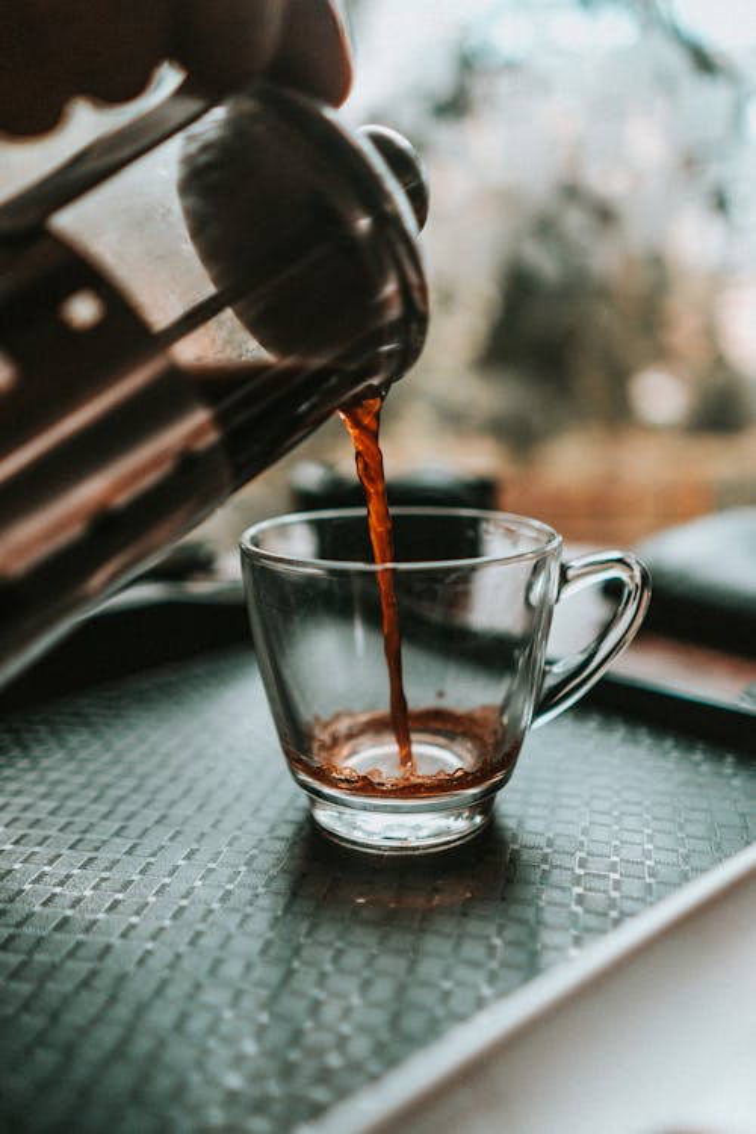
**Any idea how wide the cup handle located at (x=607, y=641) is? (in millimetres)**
21 mm

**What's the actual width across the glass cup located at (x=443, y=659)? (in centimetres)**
8.5 cm

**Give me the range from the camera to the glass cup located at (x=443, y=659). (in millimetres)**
394 mm

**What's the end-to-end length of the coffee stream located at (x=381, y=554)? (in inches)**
3.7 in

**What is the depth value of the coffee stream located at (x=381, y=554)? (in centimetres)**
38.6 cm

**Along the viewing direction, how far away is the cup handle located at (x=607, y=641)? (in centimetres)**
39.3 cm

